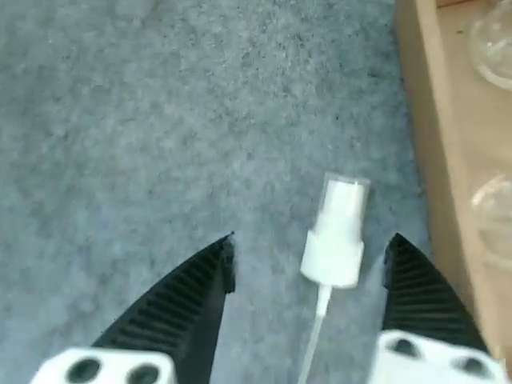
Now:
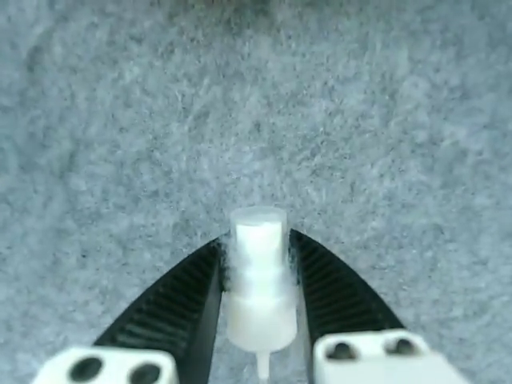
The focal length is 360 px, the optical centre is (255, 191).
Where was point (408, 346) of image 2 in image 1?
on the gripper
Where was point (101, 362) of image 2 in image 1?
on the gripper
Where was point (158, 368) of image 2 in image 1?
on the gripper
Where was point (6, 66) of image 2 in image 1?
out of view
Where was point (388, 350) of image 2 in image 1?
on the gripper
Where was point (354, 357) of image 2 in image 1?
on the gripper
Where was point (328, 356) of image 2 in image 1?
on the gripper
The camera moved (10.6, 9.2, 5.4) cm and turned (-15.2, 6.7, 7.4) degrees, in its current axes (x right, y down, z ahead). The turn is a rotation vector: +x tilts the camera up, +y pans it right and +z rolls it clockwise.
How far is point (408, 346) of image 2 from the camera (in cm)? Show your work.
In image 1: it moves with the camera, so can't triangulate
Estimated depth ≈ 7.6 cm
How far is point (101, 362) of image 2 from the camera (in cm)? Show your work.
In image 1: it moves with the camera, so can't triangulate
Estimated depth ≈ 7.3 cm
